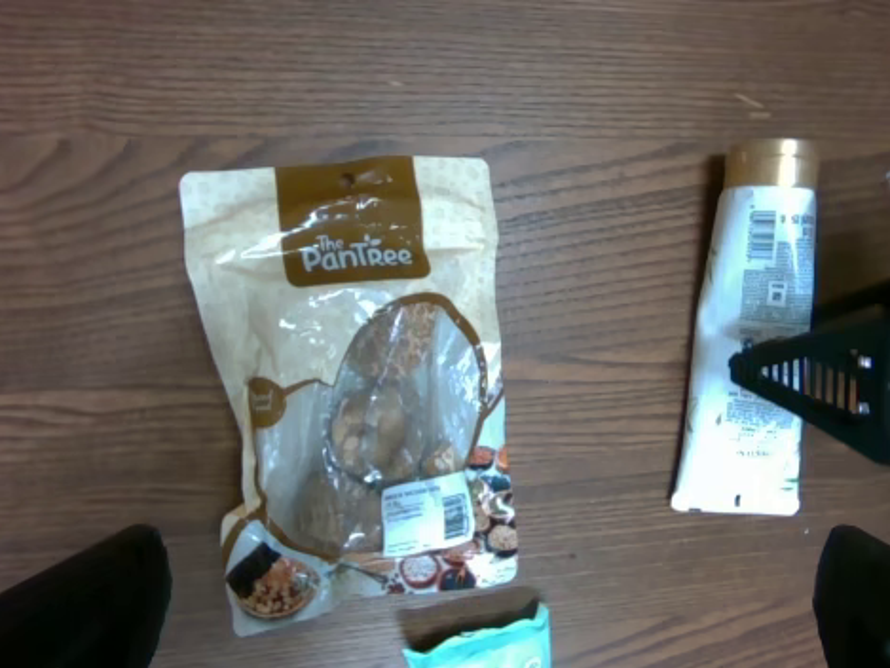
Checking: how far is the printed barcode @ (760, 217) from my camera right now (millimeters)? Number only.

329

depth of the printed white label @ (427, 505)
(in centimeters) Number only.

31.5

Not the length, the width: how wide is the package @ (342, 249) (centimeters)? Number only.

13.3

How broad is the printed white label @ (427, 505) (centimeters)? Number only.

4.6

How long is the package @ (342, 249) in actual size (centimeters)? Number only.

21.7

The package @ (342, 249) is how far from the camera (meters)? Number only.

0.296

